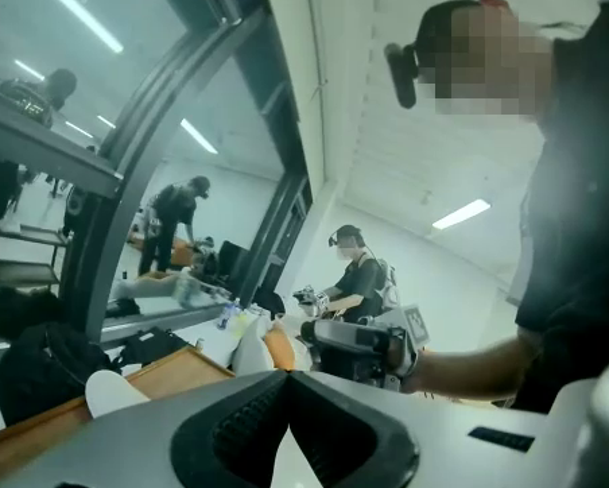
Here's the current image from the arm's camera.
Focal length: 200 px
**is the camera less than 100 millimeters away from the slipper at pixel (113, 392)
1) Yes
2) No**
2

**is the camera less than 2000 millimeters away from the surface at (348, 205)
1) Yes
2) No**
2

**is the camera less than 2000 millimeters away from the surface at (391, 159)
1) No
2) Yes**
1

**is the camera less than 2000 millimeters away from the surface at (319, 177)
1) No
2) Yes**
1

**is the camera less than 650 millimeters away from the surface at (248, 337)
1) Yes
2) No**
2

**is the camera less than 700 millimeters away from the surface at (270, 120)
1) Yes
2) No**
2

